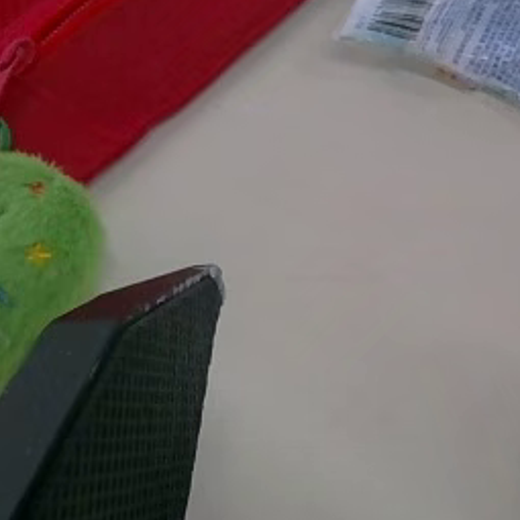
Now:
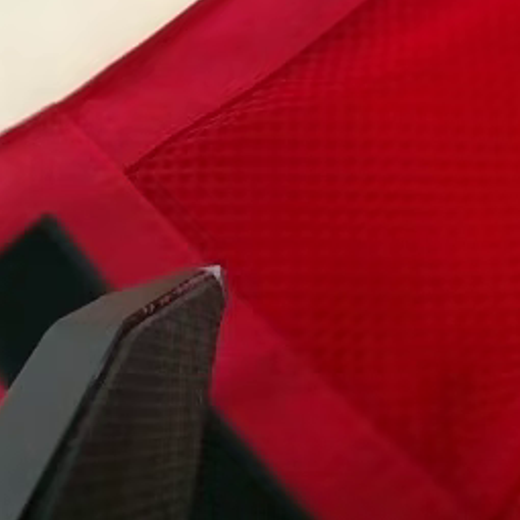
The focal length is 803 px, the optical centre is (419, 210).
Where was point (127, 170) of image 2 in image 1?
out of view
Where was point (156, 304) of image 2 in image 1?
on the gripper
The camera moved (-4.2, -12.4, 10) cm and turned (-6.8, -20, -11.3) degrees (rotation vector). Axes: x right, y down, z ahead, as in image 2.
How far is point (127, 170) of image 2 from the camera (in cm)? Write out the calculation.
Same point in image 1: out of view, so can't triangulate
Depth by eye ≈ 17.1 cm
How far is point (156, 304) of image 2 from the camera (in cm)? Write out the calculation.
Same point in image 1: it moves with the camera, so can't triangulate
Depth by eye ≈ 8.4 cm
